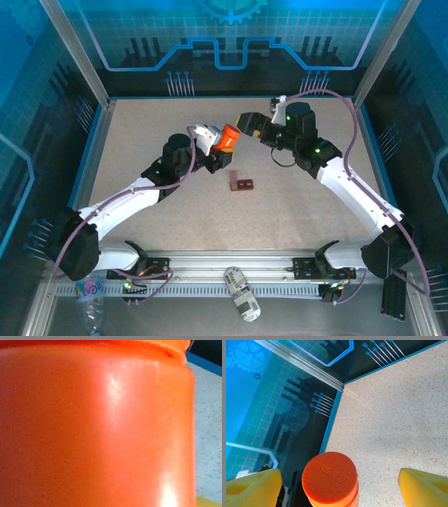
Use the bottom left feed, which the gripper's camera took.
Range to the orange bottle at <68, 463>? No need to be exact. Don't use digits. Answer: two inches
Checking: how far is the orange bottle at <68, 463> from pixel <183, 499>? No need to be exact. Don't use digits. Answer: one inch
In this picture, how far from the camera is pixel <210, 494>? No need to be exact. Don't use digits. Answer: seventeen inches
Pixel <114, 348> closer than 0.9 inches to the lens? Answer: no
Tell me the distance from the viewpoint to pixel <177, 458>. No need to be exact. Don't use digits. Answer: two inches
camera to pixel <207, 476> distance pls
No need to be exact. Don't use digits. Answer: eighteen inches
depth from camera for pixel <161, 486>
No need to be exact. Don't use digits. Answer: two inches
